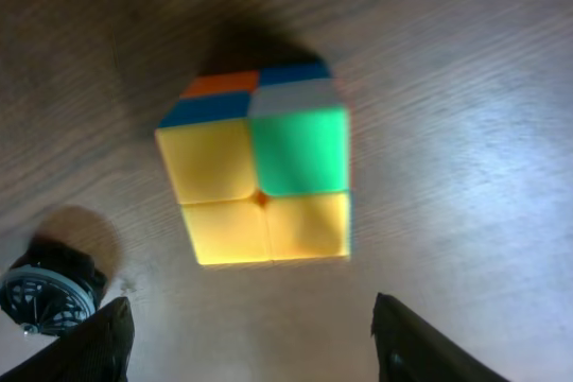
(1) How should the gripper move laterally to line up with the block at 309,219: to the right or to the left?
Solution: right
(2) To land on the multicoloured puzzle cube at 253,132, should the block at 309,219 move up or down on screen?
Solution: up
